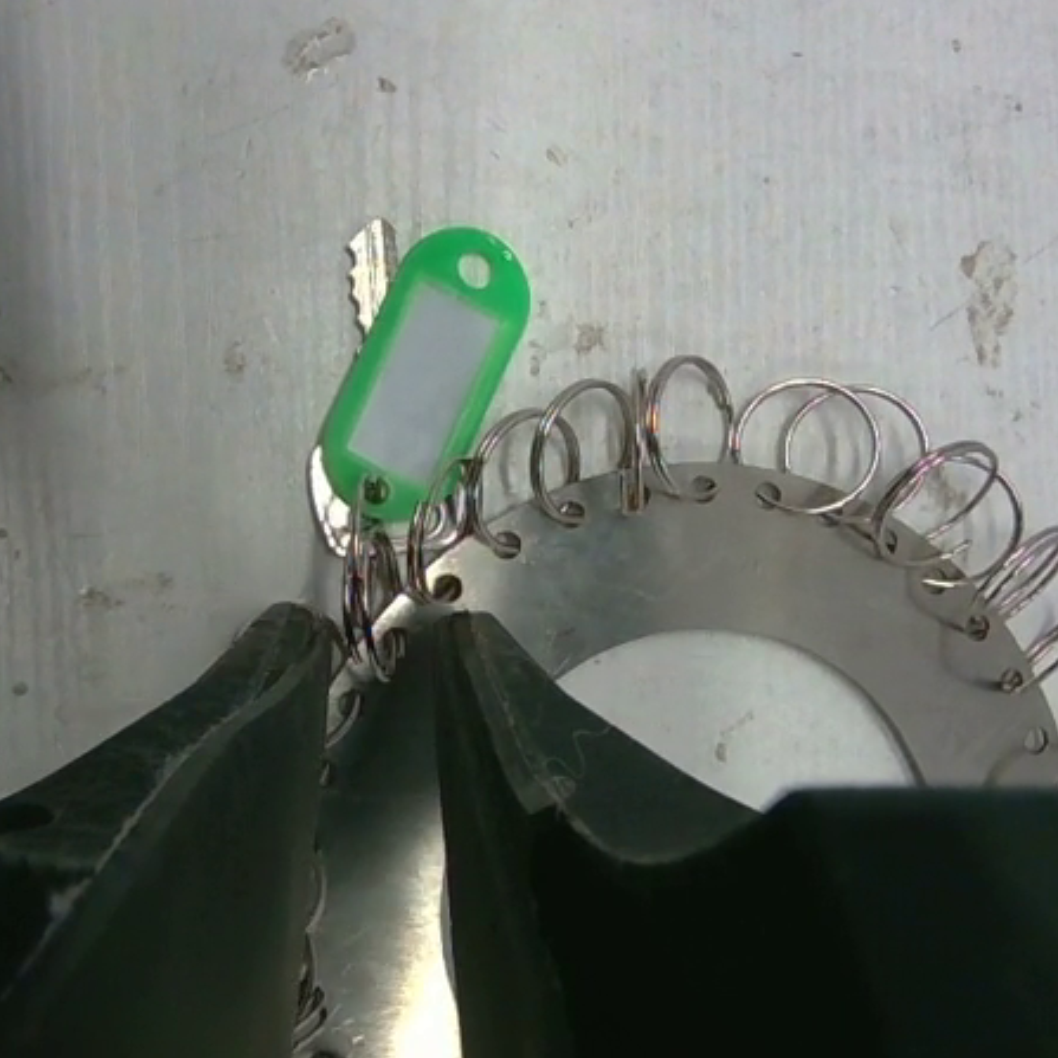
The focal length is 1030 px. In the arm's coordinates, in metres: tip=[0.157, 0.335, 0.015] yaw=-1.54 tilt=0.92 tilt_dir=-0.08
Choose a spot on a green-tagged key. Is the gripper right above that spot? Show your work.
Green-tagged key: pixel (408, 413)
Where the gripper would land: (366, 626)
Offset right in the picture ≈ 0.006 m
Offset up in the picture ≈ 0.034 m
Picture right, in the arm's axes = (cos(yaw), sin(yaw)) = (cos(-1.54), sin(-1.54)) = (0.031, -1.000)
Picture up, in the arm's axes = (-sin(yaw), cos(yaw)) = (1.000, 0.031)
Move = offset right × picture right + offset up × picture up = 0.006 × (0.031, -1.000) + 0.034 × (1.000, 0.031) = (0.034, -0.005) m
New position = tip + move = (0.157, 0.335) + (0.034, -0.005) = (0.191, 0.330) m
Distance to move = √(0.034² + (-0.005)²) = 0.034 m
Lined up (within 0.02 m)? 0.034 ≥ 0.02, so no
